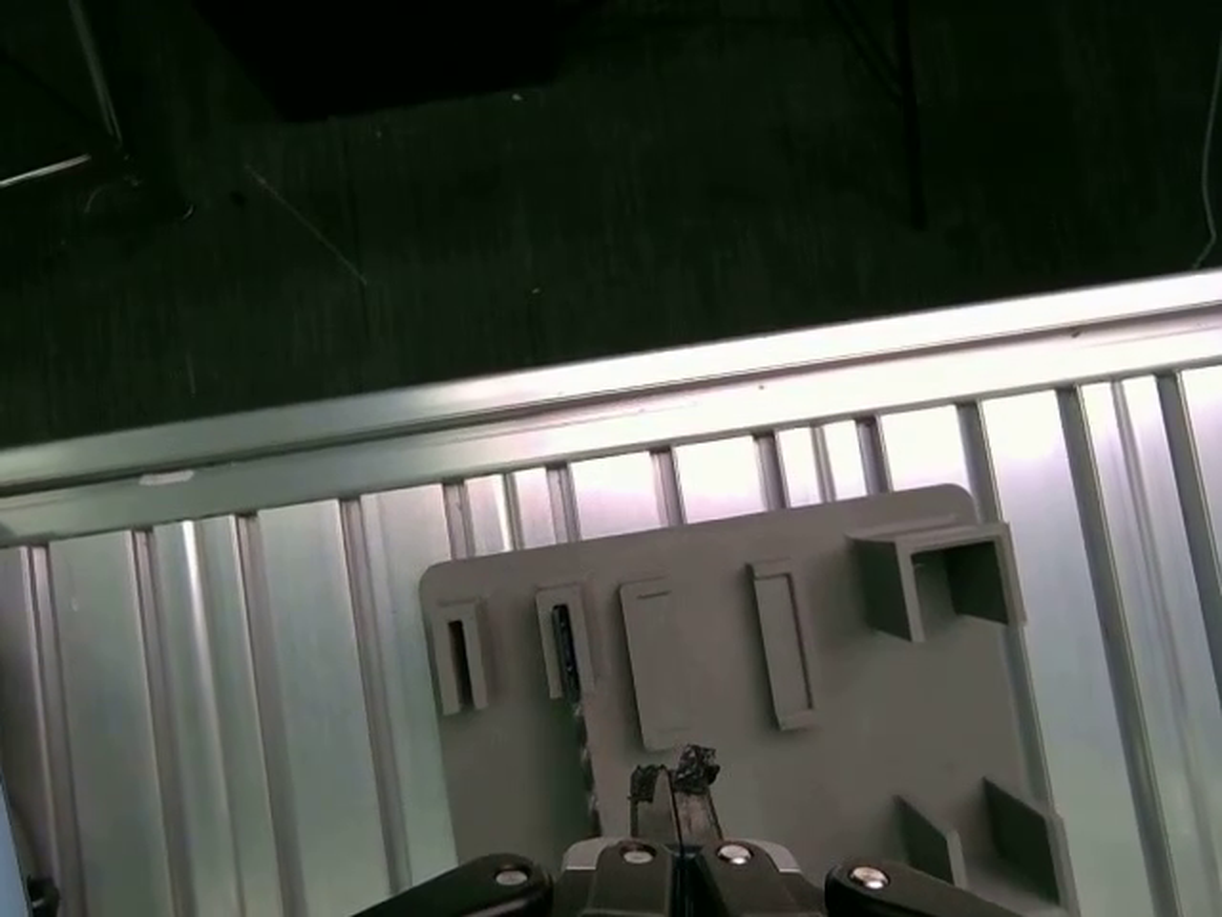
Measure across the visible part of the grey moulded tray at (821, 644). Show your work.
Real size ≈ 20.8 cm
Edge pixels: (449, 786), (1012, 698)
Size in pixels = √((1012 - 449)² + (786 - 698)²) = 570 px
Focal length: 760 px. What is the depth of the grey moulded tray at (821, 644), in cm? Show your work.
Depth = focal length × real size / size in pixels = 760 × 20.8 / 570 = 27.7 cm
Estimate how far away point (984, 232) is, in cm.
110.6
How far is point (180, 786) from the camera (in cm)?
27.5
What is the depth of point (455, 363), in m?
1.09
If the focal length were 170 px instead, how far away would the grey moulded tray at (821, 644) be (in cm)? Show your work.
Depth = focal length × real size / size in pixels = 170 × 20.8 / 570 = 6.2 cm
